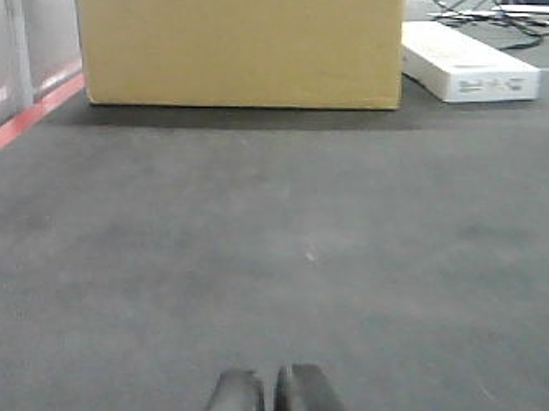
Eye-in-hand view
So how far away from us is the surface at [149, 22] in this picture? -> 112.4 cm
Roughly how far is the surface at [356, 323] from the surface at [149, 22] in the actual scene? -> 70.8 cm
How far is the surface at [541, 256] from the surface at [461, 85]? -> 58.2 cm
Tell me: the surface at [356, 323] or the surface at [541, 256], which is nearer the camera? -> the surface at [356, 323]
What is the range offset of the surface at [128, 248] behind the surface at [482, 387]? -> 20.0 cm
